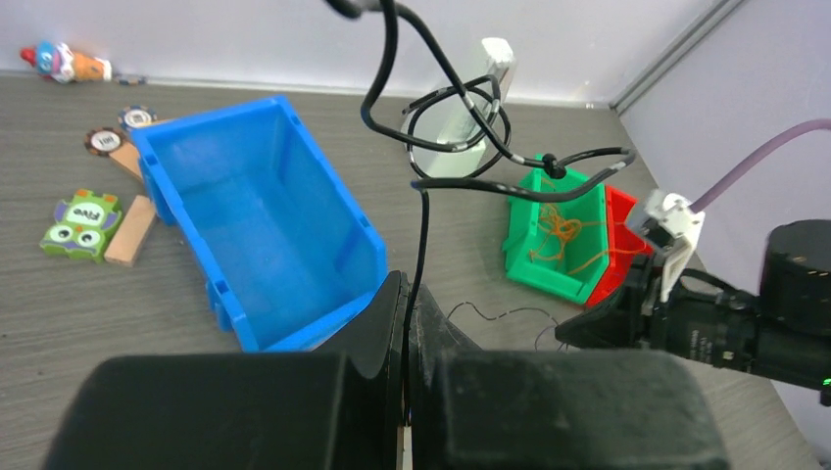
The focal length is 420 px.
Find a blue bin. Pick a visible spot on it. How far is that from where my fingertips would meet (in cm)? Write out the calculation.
Where the fingertips would meet: at (406, 288), depth ≈ 14.9 cm
Blue bin: at (243, 183), depth ≈ 50.4 cm
Ahead = object depth − fingertip depth = 50.4 − 14.9 = 35.5 cm
Right of the fingertips ≈ -20.2 cm
Down from the fingertips ≈ -8.1 cm
Distance = √(ahead² + right² + down²) = √(35.5² + (-20.2)² + (-8.1)²) = 41.6 cm
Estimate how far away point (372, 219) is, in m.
0.55
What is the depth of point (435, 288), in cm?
53.8
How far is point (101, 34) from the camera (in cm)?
48.2
